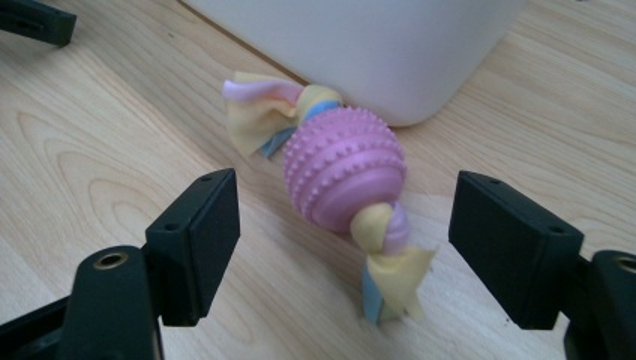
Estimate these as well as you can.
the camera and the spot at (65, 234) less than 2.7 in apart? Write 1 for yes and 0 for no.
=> 0
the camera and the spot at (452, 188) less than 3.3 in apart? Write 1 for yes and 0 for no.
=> 0
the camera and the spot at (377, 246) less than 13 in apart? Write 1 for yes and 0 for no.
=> 1
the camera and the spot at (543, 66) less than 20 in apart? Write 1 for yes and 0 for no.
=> 1
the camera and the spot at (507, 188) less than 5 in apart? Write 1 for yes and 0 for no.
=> 1
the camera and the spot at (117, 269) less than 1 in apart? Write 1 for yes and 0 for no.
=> 0
